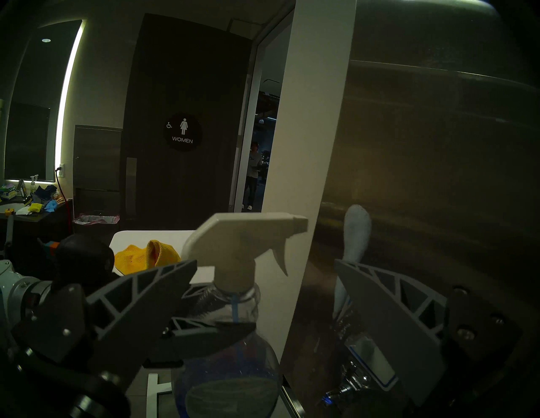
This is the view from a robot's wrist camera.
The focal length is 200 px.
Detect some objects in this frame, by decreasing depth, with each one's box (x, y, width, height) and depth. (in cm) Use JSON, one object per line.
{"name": "round restroom sign", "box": [163, 113, 39, 38], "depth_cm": 158.6}
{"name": "black door", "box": [120, 14, 131, 215], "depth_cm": 148.8}
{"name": "yellow cloth", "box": [115, 240, 66, 35], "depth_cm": 61.0}
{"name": "clear spray bottle", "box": [171, 213, 137, 205], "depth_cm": 15.6}

